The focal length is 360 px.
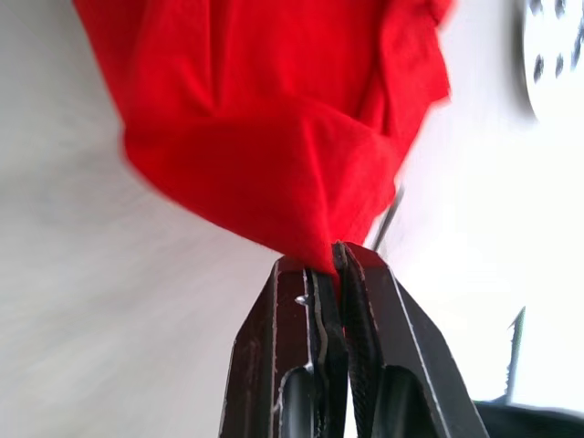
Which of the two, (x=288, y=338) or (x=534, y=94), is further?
(x=534, y=94)

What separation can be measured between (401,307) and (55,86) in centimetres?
9.7

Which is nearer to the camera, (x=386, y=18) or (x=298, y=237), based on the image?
(x=298, y=237)

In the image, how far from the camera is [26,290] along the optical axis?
98mm

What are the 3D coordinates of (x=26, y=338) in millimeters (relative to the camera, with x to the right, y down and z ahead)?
(-76, 35, 101)

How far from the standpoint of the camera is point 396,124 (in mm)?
177

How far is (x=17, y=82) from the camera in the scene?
85 millimetres

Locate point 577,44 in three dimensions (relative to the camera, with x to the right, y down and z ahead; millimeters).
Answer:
(265, -160, 326)

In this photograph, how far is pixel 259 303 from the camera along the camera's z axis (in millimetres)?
68

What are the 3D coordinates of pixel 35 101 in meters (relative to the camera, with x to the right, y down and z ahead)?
(-0.064, -0.029, 0.088)

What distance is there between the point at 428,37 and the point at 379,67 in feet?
0.141

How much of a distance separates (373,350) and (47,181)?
9.2cm

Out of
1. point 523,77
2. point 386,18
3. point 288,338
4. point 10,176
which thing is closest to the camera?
point 288,338

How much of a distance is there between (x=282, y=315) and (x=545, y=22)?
334 mm

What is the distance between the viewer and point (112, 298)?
111 mm

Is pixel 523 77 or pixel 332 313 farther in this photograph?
pixel 523 77

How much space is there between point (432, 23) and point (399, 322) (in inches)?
6.94

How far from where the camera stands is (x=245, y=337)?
6.4 centimetres

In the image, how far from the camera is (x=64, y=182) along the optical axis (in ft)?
0.316

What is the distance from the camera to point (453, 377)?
59 mm

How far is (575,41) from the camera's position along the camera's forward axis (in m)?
0.320

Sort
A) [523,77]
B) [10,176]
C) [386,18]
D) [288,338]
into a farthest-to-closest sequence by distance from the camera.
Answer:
[523,77] → [386,18] → [10,176] → [288,338]

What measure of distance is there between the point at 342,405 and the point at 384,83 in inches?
5.69
